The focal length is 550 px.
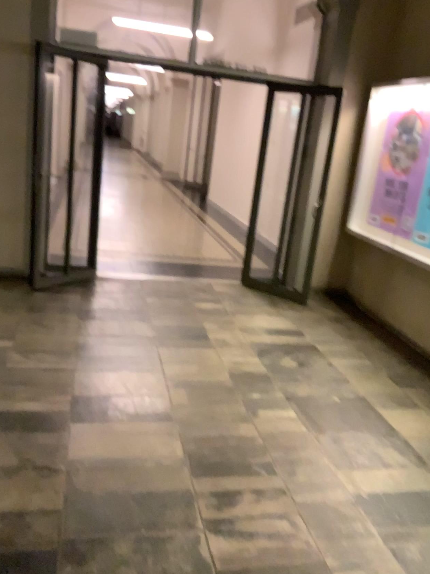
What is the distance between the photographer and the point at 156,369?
12.4 feet

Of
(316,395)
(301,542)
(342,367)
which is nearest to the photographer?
(301,542)

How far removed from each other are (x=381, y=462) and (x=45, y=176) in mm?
3577

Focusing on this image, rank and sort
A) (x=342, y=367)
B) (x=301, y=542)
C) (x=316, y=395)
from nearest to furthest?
(x=301, y=542), (x=316, y=395), (x=342, y=367)

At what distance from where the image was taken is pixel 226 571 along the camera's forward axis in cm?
212

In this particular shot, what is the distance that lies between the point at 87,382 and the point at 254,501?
55.4 inches

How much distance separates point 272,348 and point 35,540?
2587 mm

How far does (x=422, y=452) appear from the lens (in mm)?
3136

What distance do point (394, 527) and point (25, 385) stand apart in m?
2.18

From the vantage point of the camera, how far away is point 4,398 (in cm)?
317

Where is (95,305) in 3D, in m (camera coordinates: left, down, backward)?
(1.05, 0.16, -4.87)

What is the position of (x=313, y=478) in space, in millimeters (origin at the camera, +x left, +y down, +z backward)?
(-496, 955, -2772)

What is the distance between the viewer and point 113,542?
7.19 ft

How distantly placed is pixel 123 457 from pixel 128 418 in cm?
38

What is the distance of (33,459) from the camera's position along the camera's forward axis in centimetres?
264

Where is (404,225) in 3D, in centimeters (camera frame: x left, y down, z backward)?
(-168, -55, -487)

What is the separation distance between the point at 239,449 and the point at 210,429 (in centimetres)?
24

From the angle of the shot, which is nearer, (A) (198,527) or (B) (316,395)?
(A) (198,527)

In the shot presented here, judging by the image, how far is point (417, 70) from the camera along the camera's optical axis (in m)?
4.80

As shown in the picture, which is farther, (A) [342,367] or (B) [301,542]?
(A) [342,367]

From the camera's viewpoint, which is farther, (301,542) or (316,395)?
(316,395)

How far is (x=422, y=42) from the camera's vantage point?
4.78 m

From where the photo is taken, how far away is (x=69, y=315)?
456cm
